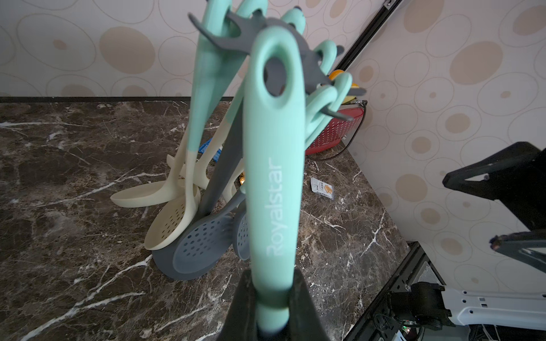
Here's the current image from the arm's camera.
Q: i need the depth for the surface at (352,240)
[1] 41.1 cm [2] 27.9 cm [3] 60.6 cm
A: 3
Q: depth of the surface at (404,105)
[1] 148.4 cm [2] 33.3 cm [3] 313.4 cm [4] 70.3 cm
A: 4
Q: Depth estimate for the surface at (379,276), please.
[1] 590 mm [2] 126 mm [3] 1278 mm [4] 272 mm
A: 1
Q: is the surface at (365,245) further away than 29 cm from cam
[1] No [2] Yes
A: 2
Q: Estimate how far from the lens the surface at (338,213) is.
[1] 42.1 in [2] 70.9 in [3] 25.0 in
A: 3
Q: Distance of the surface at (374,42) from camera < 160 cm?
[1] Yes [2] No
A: 1
